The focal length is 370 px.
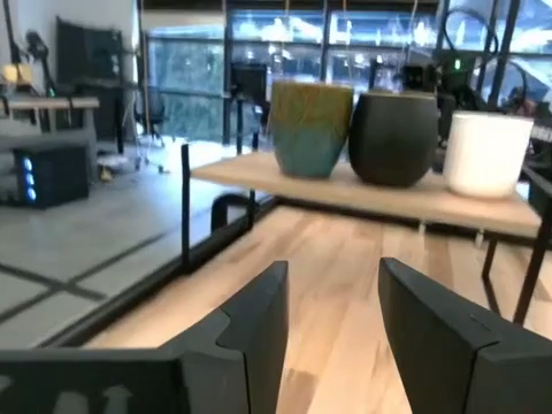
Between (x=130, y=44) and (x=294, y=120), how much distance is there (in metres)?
4.037

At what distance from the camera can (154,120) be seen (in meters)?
4.369

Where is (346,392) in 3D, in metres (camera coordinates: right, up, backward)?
(0.064, -0.167, -0.328)

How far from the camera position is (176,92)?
14.443 feet

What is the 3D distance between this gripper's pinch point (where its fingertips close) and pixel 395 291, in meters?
0.024

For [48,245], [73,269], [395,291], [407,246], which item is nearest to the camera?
[395,291]

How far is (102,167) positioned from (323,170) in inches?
147.33

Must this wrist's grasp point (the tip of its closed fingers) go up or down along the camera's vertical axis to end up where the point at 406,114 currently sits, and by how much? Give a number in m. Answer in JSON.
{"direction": "up", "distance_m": 0.120}

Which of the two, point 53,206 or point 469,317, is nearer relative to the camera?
point 469,317

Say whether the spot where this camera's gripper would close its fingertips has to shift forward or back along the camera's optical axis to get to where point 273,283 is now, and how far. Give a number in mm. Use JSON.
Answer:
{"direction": "back", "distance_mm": 22}

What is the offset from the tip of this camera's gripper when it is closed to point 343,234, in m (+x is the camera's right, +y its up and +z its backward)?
(0.110, -0.031, -0.585)

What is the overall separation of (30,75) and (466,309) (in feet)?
12.932

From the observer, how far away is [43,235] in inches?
101.79

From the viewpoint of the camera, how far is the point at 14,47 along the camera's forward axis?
3.249 metres

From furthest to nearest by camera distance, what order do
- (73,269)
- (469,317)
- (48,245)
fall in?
(48,245) → (73,269) → (469,317)

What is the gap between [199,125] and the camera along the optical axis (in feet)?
14.348

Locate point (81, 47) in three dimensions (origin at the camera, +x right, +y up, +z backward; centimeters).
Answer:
(-178.6, 146.4, -352.1)

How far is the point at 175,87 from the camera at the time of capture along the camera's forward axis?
437.2 centimetres

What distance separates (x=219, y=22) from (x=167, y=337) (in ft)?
14.014

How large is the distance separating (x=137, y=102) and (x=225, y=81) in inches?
40.40

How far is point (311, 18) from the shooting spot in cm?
384.5

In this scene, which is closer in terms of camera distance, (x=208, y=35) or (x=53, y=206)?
(x=53, y=206)

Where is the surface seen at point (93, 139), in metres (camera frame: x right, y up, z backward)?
(-1.631, 0.604, -3.438)

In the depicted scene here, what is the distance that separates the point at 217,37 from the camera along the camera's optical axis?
13.403 ft

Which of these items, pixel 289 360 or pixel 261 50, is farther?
pixel 261 50

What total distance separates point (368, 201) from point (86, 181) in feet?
10.874

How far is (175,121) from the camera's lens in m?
4.442
